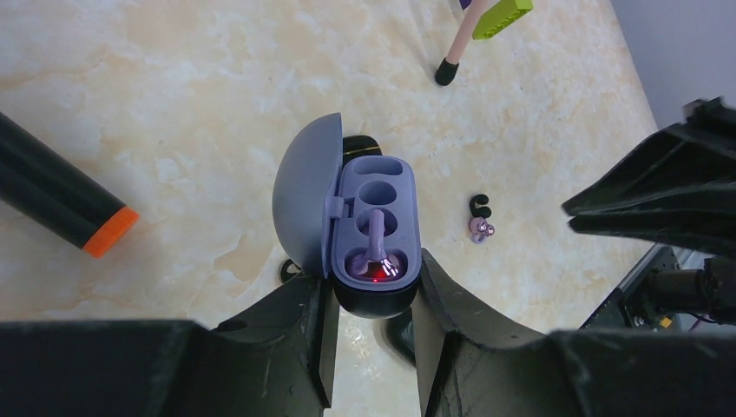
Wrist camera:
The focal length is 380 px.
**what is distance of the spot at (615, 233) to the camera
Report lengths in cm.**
around 24.9 cm

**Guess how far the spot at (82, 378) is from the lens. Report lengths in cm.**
around 3.1 cm

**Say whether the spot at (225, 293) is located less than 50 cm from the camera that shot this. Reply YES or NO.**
YES

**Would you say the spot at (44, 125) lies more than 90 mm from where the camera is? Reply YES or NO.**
YES

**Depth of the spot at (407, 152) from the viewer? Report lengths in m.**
around 0.364 m

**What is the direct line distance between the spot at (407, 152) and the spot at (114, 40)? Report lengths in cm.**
around 24.3 cm

